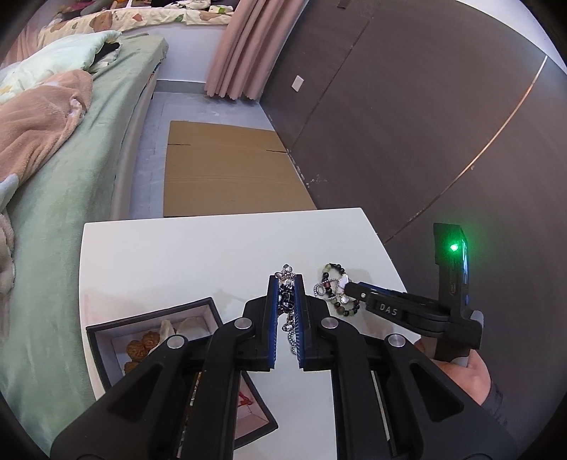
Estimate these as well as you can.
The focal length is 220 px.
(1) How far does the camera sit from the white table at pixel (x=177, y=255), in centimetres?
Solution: 21.3 cm from the camera.
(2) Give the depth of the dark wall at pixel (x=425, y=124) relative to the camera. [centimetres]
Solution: I'd estimate 54.9 cm.
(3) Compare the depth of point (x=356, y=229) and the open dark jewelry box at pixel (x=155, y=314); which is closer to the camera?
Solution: The open dark jewelry box at pixel (x=155, y=314), I think.
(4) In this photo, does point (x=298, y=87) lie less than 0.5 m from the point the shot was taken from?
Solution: No.
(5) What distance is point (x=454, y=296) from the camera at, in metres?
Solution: Its depth is about 0.134 m.
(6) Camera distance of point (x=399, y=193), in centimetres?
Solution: It's 67.9 cm away.
